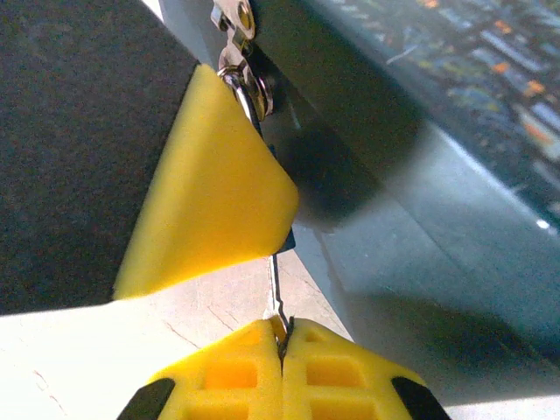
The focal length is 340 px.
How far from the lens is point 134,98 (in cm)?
4.0

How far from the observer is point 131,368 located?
15.8 cm

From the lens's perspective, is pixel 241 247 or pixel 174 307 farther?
pixel 174 307

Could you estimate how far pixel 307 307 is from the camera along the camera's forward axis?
145mm

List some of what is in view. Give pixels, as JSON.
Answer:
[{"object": "thin key", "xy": [275, 289]}]

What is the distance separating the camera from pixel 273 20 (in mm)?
65

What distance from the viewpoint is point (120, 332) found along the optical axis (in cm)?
16.6

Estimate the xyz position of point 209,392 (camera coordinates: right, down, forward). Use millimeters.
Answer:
(-12, 32, 60)

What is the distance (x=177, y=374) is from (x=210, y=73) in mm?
55

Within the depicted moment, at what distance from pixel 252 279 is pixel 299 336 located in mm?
77

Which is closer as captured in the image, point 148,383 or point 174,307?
point 148,383

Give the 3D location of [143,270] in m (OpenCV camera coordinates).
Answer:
(-0.017, 0.008, 0.044)

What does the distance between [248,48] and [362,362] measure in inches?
2.90

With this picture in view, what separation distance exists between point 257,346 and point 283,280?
0.077m

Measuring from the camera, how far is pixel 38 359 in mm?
174

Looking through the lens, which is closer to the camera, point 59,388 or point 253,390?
point 253,390

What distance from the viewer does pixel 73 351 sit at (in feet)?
0.557

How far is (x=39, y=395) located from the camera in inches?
6.55
